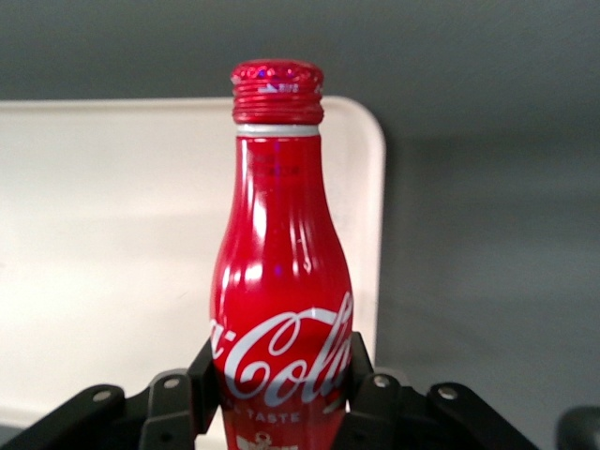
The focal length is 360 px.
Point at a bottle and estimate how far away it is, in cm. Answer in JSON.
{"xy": [282, 291], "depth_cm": 10.2}
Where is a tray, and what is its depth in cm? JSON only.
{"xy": [117, 187], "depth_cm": 28.0}
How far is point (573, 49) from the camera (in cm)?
22.0
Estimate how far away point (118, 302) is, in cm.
29.2
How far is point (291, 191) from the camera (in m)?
0.102
